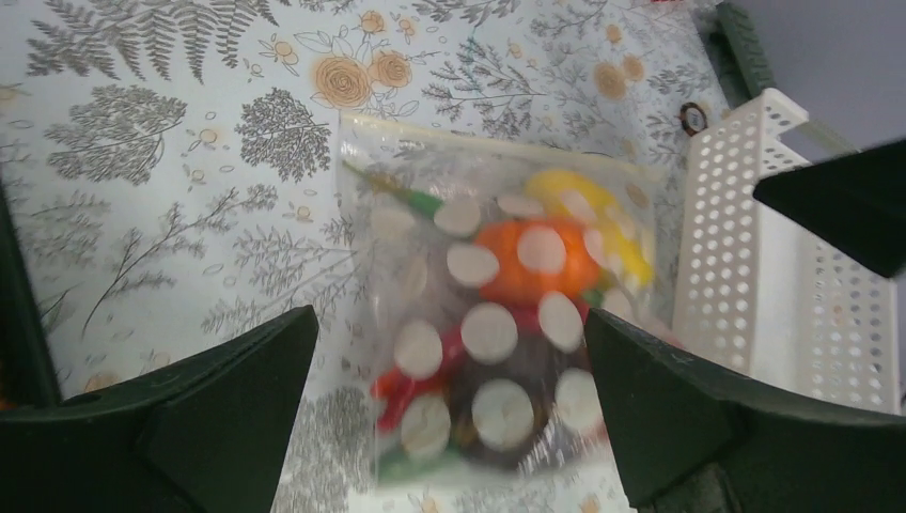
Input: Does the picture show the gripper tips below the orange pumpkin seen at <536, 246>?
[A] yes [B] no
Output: A
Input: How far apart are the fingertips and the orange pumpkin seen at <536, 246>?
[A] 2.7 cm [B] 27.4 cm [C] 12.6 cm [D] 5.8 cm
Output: C
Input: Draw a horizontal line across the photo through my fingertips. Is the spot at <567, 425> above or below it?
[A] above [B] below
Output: B
